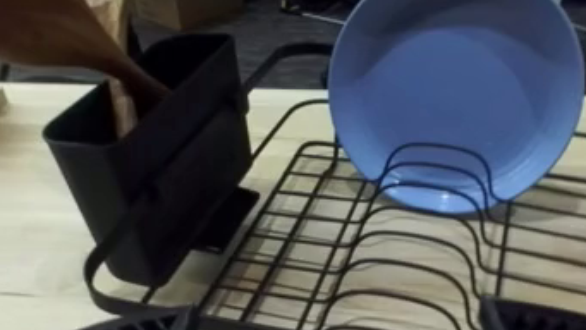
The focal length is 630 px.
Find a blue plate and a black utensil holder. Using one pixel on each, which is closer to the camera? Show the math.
Blue plate: pixel (457, 79), depth ≈ 45.3 cm
Black utensil holder: pixel (157, 176), depth ≈ 34.7 cm
Compare the depths: 34.7 < 45.3
Closer to the camera: black utensil holder
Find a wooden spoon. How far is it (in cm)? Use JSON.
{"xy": [4, 0], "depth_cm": 28.3}
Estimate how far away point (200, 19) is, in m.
3.086
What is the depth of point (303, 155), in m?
0.548
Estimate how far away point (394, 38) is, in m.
0.450
